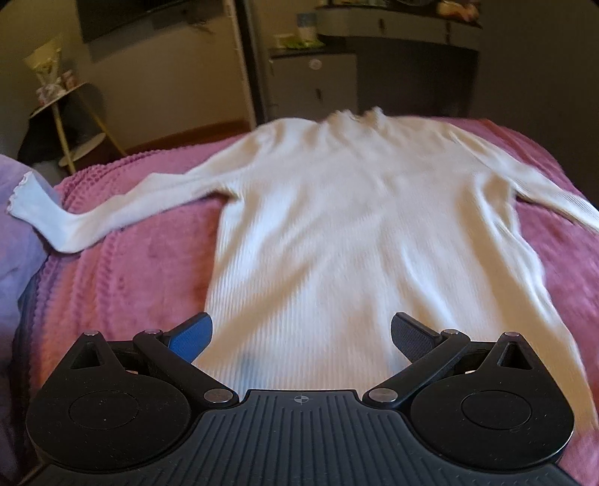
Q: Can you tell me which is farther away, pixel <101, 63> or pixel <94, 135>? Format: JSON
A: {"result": "pixel <94, 135>"}
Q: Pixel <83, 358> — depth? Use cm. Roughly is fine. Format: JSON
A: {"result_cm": 7}
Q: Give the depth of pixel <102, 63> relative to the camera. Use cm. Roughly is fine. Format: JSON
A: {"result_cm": 114}
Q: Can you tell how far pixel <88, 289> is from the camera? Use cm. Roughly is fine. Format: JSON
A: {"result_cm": 27}
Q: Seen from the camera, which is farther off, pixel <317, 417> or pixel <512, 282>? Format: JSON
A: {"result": "pixel <512, 282>"}
